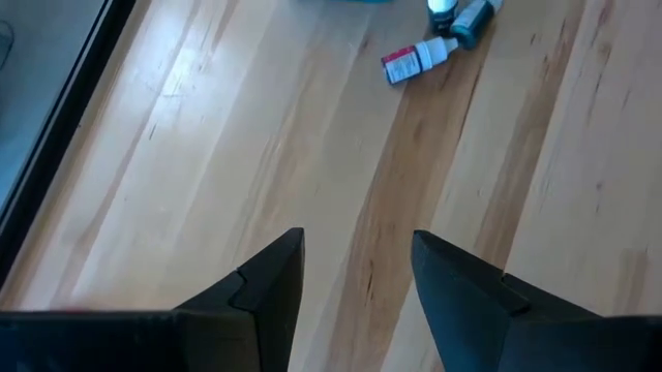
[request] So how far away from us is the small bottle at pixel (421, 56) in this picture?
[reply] 8.2 in
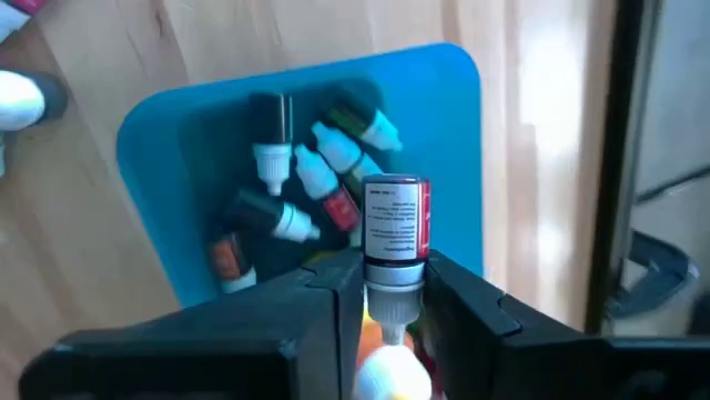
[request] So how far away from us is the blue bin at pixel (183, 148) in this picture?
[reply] 6.3 in
